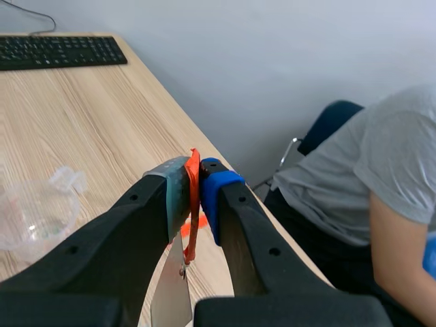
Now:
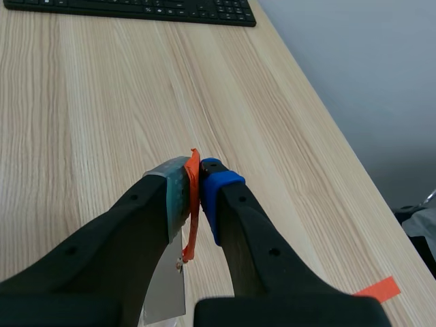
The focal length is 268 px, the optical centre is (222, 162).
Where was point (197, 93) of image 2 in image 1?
[85, 115]
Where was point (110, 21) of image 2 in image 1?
[7, 73]
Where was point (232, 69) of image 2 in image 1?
[111, 95]
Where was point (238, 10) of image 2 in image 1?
[111, 53]
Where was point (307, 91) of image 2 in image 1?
[169, 102]
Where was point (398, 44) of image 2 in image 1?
[232, 62]
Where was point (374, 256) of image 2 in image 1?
hidden
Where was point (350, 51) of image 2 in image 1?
[204, 71]
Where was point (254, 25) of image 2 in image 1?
[126, 62]
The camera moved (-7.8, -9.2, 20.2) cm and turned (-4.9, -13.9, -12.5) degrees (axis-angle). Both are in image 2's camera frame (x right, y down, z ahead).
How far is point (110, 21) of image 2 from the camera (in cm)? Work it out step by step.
Match in image 1: (7, 73)
Lens distortion: small
Corrected for the turn = (7, 73) rotated by (4.9, 13.9, 12.5) degrees = (115, 27)
Parallax in y = 27 - 21 = 6 px, too small to triangulate
Depth by eye: about 42.6 cm
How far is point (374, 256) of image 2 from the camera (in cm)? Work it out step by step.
Match in image 1: hidden, so can't triangulate
Depth by eye: about 33.4 cm
